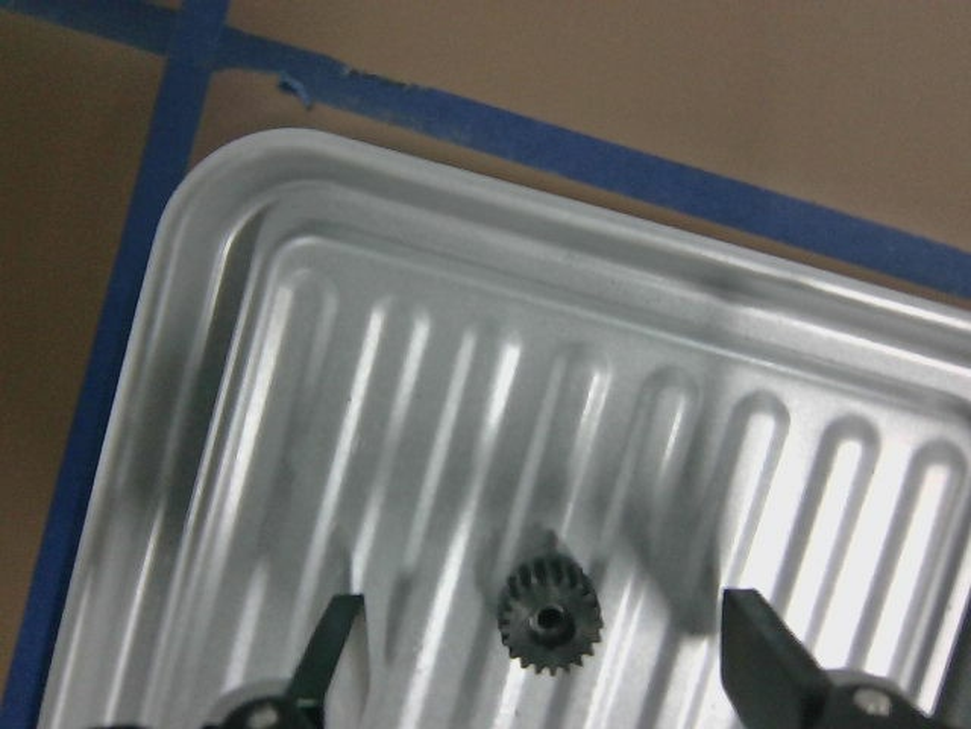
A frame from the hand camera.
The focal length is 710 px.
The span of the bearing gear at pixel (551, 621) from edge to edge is 2 cm.
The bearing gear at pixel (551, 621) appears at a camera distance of 15 cm.
